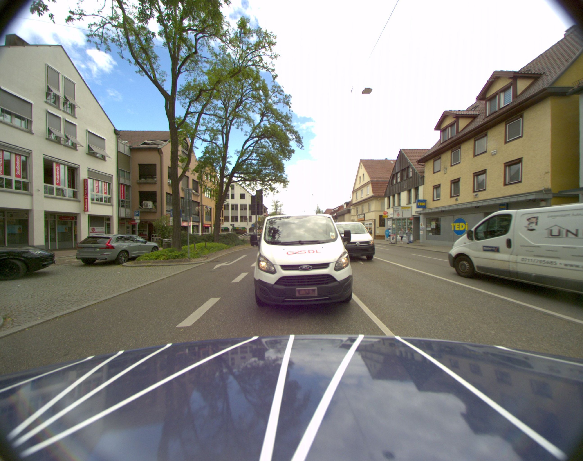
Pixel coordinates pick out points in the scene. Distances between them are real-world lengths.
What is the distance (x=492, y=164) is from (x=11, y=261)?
2554 cm

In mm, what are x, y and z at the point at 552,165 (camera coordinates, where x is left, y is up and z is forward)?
(-13896, 3598, 10929)

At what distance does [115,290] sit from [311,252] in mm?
6481

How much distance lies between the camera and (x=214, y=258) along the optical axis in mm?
12526

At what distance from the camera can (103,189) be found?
1956 cm

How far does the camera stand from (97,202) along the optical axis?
20587mm

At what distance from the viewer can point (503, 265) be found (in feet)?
16.2

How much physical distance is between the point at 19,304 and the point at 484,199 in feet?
76.0

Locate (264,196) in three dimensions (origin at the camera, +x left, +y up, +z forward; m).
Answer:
(3.00, 3.85, 21.53)

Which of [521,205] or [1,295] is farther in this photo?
[521,205]

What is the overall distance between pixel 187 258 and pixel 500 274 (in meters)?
12.7

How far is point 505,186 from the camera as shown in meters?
13.3

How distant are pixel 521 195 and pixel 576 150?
9.46 ft

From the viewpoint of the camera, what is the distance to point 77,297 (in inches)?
226

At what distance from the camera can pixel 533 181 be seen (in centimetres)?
1173

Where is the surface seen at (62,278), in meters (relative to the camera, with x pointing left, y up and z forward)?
(9.49, -1.89, 8.44)

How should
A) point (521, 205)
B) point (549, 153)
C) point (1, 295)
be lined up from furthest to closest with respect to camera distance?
point (521, 205) > point (549, 153) > point (1, 295)

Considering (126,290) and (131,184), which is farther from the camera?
(131,184)

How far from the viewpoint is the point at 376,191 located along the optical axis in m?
34.1

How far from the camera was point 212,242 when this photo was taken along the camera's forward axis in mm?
17883

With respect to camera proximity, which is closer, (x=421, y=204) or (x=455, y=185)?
(x=455, y=185)

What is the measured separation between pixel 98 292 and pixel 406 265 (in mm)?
11057

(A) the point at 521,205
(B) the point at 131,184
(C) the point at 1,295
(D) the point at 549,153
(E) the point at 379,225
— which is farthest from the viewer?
(E) the point at 379,225
